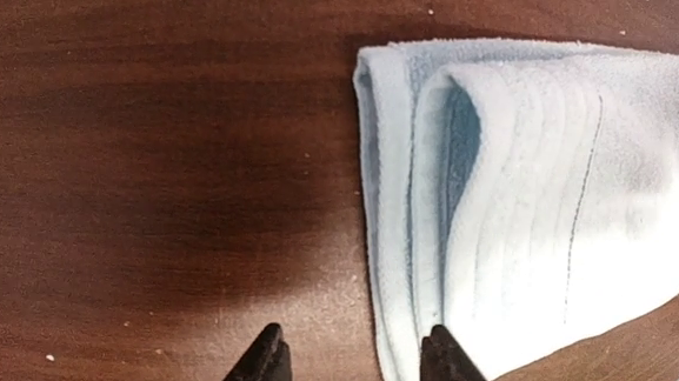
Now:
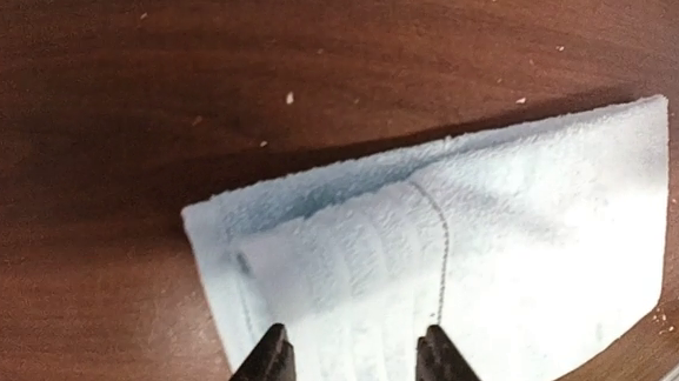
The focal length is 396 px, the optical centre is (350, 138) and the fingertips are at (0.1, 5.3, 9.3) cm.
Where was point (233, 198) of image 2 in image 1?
[414, 46]
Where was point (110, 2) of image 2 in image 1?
out of view
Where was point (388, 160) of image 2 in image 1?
[540, 46]
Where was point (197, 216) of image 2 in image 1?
[380, 56]
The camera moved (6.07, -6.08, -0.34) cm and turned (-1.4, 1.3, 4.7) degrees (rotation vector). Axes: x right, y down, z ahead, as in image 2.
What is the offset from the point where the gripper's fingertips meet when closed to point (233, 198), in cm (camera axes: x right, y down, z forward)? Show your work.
In image 1: (414, 46)
Lens distortion: small
Corrected for the turn = (414, 46) rotated by (1.4, -1.3, -4.7) degrees = (397, 31)
Parallax in y = 31 - 198 = -167 px
Pixels from centre = 31 - 138 = -107 px
Depth = (focal length * move down - pixels from centre * move ahead) / parallax = (396 * (-6.08) - (-107) * (-0.34)) / (-167) = (-2407.68 - 36.38) / (-167) = -2444.06 / (-167) = 14.6 cm
Right of the camera ~ -4.5 cm
Down from the camera ~ 2.3 cm
From the fingertips = (right, down, depth) - fingertips = (-4.5, 2.3, 14.6) - (0.1, 5.3, 9.3) = (-4.6, -3.0, 5.3) cm
Is that point where the fingertips would close? no
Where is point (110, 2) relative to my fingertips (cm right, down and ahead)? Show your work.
In image 1: out of view, so can't triangulate
Depth ~ 13.8 cm
Right of the camera ~ -10.1 cm
Down from the camera ~ -5.7 cm
From the fingertips = (right, down, depth) - fingertips = (-10.1, -5.7, 13.8) - (0.1, 5.3, 9.3) = (-10.2, -11.0, 4.5) cm
Is that point where the fingertips would close? no
